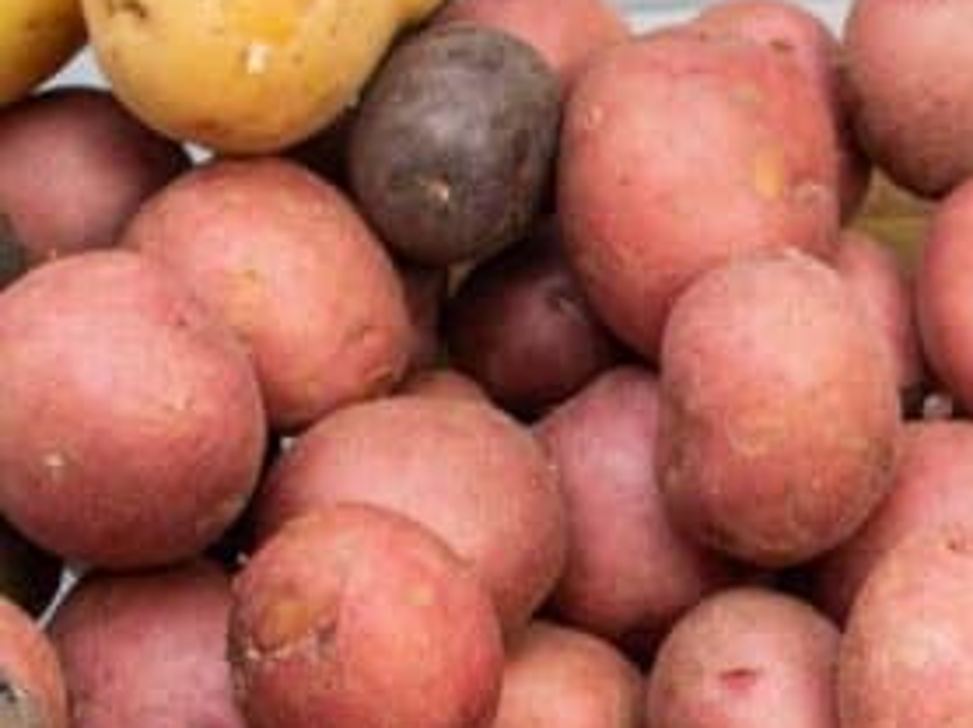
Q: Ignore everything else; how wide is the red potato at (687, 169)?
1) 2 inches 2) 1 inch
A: 1)
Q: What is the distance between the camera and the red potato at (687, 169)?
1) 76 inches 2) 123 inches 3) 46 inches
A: 3)
